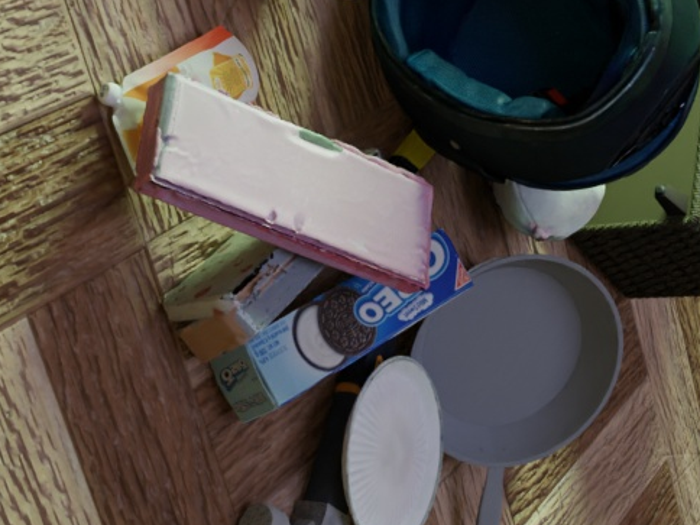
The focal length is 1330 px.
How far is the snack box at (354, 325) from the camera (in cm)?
101.5
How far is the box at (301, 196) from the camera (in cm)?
92.5
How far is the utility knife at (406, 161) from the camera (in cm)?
112.7
